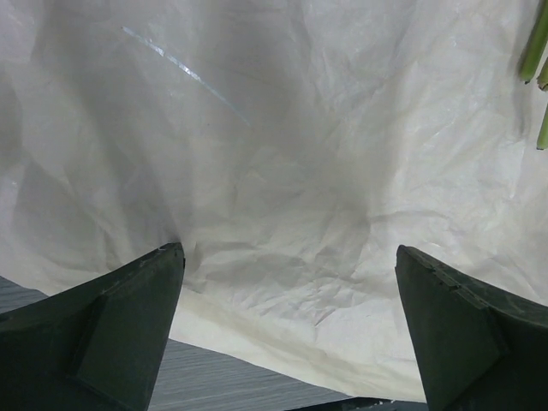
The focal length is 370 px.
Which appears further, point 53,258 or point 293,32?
point 53,258

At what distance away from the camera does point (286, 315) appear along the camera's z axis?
187 millimetres

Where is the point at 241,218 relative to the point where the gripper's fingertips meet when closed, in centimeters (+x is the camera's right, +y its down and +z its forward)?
(-1.8, -1.3, 0.2)

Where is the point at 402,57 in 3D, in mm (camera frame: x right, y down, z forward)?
(46, -53, 129)

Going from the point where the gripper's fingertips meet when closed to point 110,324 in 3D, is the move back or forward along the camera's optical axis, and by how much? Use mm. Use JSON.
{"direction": "back", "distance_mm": 56}

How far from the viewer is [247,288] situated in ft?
0.565

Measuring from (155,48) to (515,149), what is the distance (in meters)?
0.154

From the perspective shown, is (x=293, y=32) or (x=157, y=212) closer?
(x=293, y=32)

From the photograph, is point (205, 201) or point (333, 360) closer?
point (205, 201)

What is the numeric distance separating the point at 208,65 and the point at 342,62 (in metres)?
0.045

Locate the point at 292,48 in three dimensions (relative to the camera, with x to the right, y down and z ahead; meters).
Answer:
(0.006, -0.051, 0.120)

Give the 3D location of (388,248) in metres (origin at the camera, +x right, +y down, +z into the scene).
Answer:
(0.056, 0.021, 0.177)

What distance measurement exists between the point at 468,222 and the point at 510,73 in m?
0.072

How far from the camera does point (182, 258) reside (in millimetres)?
152

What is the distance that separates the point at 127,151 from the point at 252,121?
44 mm

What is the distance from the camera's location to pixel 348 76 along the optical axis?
129 millimetres

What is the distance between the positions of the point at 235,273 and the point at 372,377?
0.435 ft

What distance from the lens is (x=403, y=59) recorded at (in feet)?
0.424

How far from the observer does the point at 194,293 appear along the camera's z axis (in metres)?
0.167

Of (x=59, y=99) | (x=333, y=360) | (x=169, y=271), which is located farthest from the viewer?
(x=333, y=360)

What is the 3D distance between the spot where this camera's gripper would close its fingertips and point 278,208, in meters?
0.018

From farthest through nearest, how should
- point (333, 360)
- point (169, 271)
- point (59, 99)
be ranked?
1. point (333, 360)
2. point (169, 271)
3. point (59, 99)

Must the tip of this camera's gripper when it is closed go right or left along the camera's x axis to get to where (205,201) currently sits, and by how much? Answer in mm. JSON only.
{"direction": "left", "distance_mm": 32}

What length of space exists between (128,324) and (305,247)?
0.084m

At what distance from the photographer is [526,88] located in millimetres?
146

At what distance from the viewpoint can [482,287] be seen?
0.308ft

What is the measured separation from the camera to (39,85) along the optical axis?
0.113 meters
